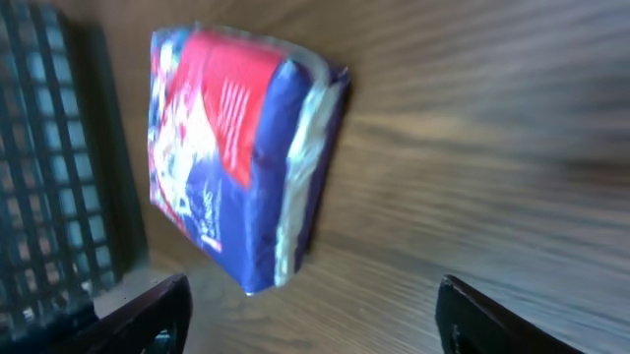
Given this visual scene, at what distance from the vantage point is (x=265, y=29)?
0.213m

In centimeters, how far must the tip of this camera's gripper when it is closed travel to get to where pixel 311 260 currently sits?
12.5

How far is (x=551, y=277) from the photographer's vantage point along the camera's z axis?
0.129 m

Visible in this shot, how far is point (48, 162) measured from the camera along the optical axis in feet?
1.112

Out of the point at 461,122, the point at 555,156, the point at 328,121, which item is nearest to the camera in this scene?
the point at 555,156

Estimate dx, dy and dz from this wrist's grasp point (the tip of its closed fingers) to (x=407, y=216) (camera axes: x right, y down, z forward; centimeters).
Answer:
(5.0, -1.3, 7.1)

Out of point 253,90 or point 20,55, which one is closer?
point 253,90

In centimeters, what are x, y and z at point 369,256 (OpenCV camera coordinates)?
(3.3, 4.7, 18.6)

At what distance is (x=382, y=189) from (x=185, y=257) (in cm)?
25.9

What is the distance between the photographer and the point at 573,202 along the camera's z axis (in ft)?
0.395

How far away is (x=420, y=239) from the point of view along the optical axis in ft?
0.536

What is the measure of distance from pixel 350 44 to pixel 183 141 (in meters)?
0.106

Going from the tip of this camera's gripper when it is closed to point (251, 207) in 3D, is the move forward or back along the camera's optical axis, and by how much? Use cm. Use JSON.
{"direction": "forward", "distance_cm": 7.1}

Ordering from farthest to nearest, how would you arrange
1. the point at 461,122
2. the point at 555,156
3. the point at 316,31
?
the point at 316,31 → the point at 461,122 → the point at 555,156

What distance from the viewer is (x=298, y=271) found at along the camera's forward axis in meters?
0.227

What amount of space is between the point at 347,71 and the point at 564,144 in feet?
0.343

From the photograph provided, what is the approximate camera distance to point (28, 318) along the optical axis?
31.6cm

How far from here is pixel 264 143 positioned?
15.3 centimetres

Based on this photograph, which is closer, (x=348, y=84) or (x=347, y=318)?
(x=348, y=84)

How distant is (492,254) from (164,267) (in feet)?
1.204

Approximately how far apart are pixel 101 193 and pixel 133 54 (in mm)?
164

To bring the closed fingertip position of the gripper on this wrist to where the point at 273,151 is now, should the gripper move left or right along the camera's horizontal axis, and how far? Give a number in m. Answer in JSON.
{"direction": "left", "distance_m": 0.019}

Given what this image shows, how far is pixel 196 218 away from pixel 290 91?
0.313 ft

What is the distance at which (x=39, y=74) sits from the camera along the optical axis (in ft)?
1.117

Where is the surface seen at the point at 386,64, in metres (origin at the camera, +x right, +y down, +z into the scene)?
(0.037, -0.056, 0.161)

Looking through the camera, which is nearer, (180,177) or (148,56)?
(180,177)

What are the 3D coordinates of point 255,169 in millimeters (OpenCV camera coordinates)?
(-28, -3, 157)
